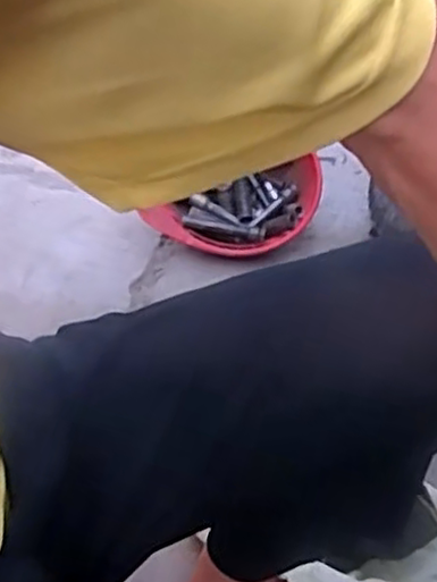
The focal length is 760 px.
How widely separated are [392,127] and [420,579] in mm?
610

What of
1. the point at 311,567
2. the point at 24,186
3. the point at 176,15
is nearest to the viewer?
the point at 176,15

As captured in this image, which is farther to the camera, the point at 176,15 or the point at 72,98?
the point at 72,98

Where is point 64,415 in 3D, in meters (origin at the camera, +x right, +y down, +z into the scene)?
(-0.103, 0.084, 0.511)

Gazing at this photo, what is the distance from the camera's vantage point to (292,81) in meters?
0.28

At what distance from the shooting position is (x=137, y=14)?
0.26m

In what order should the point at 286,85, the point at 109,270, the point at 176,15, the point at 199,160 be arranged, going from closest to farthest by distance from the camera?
1. the point at 176,15
2. the point at 286,85
3. the point at 199,160
4. the point at 109,270

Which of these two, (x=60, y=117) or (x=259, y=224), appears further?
(x=259, y=224)

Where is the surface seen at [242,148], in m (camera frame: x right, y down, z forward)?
(0.011, -0.061, 0.333)

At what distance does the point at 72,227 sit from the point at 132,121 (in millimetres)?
956

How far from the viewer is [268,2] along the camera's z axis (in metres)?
0.26

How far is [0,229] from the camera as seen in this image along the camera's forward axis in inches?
49.84

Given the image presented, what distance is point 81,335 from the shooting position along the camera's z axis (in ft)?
1.84

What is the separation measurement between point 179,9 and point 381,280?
1.007ft

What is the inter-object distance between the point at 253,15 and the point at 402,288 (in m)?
0.29

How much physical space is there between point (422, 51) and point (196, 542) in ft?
2.15

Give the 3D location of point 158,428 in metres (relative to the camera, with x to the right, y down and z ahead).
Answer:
(-0.040, 0.091, 0.500)

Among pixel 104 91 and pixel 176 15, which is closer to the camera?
pixel 176 15

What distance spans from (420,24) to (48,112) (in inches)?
5.79

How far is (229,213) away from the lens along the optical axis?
121.7 cm

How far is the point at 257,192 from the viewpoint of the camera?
123.7 cm

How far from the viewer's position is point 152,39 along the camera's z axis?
266mm

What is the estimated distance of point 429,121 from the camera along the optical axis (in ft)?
1.03
